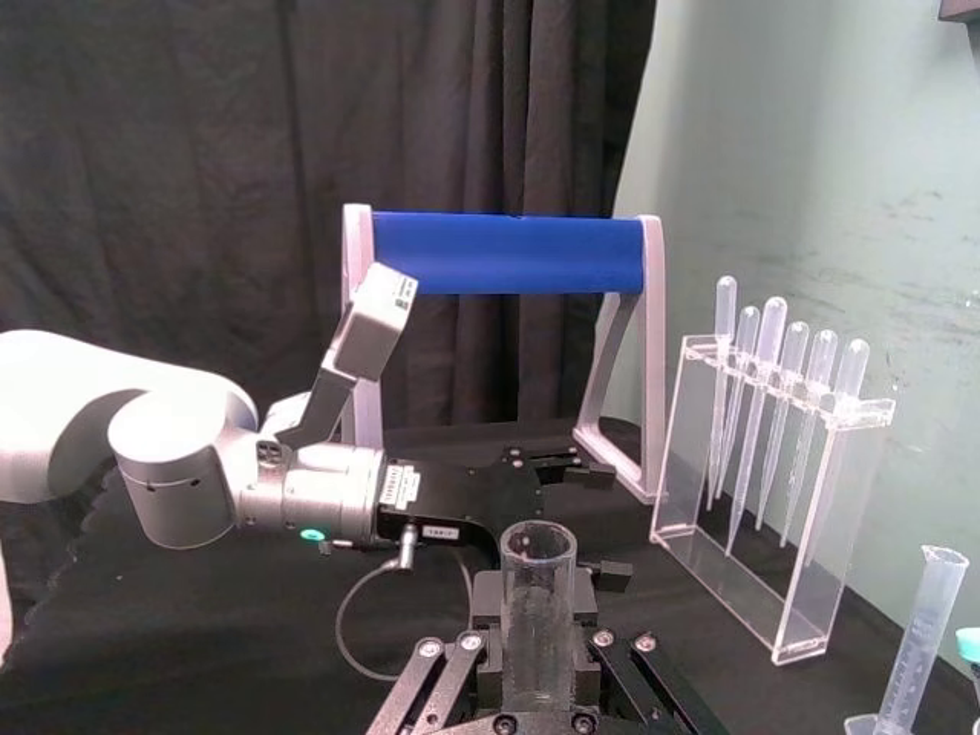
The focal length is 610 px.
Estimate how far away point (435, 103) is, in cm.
101.7
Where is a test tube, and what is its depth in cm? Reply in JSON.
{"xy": [536, 547], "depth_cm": 14.7}
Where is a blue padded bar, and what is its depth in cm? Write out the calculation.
Pixel: (457, 253)
Edge pixels: (506, 292), (508, 215)
Size in the image = sqrt((508 - 506)^2 + (292 - 215)^2) = 77 px
Physical size ≈ 6.8 cm
Depth = focal length * physical size / size in the image = 610 * 6.8 / 77 = 53.9 cm
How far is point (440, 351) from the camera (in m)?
1.100
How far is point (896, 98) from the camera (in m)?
0.707
